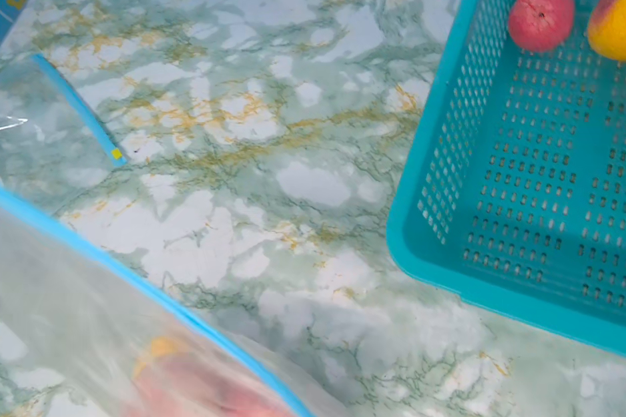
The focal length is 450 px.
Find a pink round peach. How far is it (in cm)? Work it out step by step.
Position in the image: (542, 16)
Edges: (513, 6), (573, 26)
Apparent size = sqrt((573 - 513)^2 + (26 - 6)^2) = 63 px
Physical size: about 5.7 cm
Depth = focal length * physical size / apparent size = 450 * 5.7 / 63 = 40.7 cm
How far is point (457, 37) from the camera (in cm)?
36.7
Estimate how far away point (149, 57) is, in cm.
57.4
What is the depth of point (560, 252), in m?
0.384
